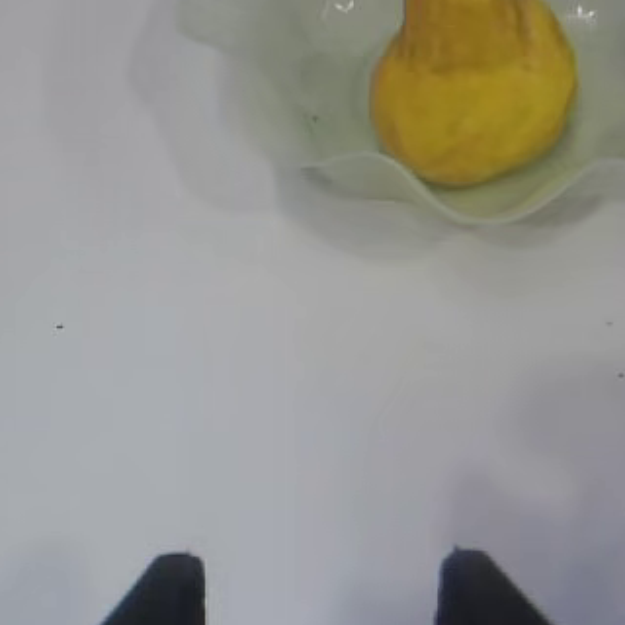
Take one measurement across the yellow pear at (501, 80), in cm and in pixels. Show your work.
Physical size ≈ 6.6 cm
Endpoints: (394, 41), (570, 106)
Apparent size = √((570 − 394)² + (106 − 41)²) = 188 px
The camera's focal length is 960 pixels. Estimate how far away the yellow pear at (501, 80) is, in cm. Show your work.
Depth = focal length × physical size ÷ apparent size = 960 × 6.6 ÷ 188 = 33.7 cm
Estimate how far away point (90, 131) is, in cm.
39.5
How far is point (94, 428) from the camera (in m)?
0.323
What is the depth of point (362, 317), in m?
0.345
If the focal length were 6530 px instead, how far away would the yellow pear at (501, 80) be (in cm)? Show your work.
Depth = focal length × physical size ÷ apparent size = 6530 × 6.6 ÷ 188 = 229.2 cm
